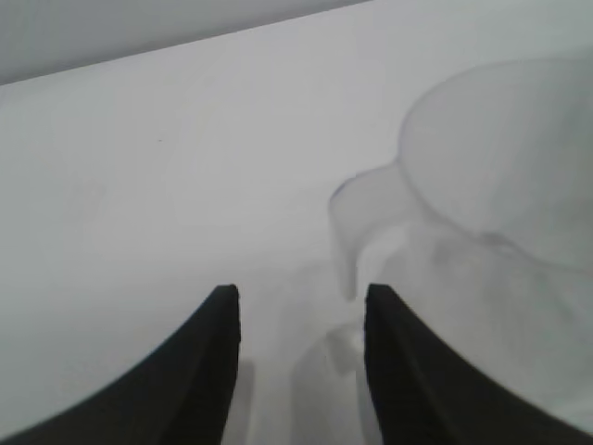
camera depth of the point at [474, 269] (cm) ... 17.8
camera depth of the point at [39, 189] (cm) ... 24.7
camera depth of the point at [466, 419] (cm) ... 6.7
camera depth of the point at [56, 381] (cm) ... 16.8
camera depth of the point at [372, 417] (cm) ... 14.6
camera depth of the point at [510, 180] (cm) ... 20.6
